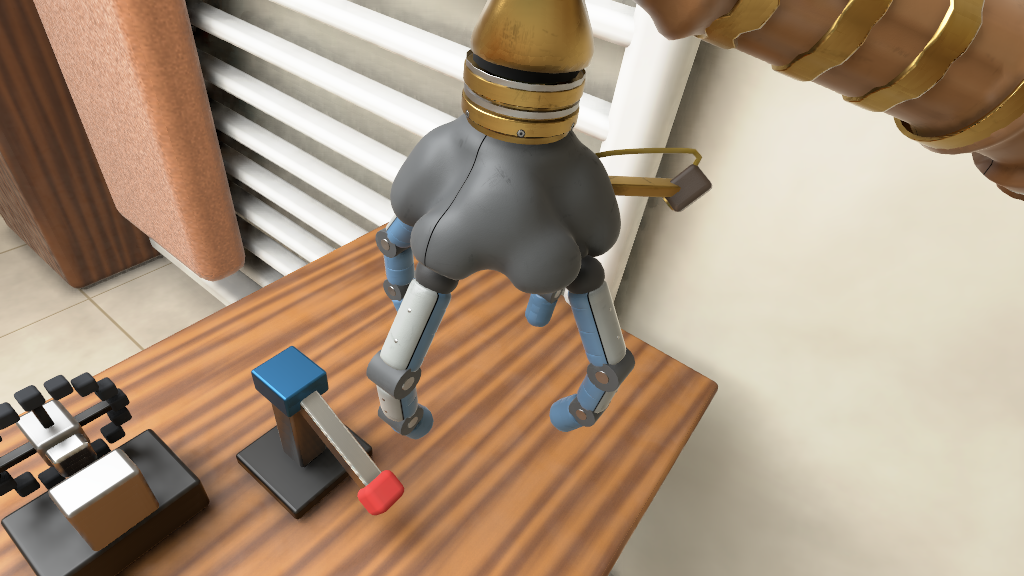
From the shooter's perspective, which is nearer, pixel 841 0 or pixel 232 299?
pixel 841 0

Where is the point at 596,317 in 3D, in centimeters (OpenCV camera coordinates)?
(4.7, 1.6, 30.5)

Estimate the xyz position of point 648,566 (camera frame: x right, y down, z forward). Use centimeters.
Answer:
(32.7, 66.8, 132.2)

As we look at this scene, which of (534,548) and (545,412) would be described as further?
(545,412)

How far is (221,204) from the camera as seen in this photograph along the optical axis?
142.9 centimetres

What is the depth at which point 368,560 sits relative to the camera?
579 millimetres

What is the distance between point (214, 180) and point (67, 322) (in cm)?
94.5

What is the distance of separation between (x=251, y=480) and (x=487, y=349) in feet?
1.152

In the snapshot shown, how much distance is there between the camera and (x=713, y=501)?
108.4 cm

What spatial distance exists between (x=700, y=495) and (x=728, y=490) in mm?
70

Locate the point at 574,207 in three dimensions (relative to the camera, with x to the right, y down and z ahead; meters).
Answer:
(0.032, -0.042, 0.286)

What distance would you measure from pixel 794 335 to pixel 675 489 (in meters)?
0.476

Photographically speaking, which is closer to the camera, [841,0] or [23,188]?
[841,0]

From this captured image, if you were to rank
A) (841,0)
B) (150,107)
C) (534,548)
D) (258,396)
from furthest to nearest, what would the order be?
(150,107)
(258,396)
(534,548)
(841,0)

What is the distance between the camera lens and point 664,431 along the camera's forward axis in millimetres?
754

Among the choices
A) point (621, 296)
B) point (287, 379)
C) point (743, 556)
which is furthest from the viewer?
point (743, 556)

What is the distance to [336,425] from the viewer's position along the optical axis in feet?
1.819

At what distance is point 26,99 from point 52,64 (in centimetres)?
12.3

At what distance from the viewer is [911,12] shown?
8.57 inches

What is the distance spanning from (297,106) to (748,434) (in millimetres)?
1118

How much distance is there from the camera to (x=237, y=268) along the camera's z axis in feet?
5.159

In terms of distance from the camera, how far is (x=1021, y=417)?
686 millimetres

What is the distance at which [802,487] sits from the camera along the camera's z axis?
3.080ft
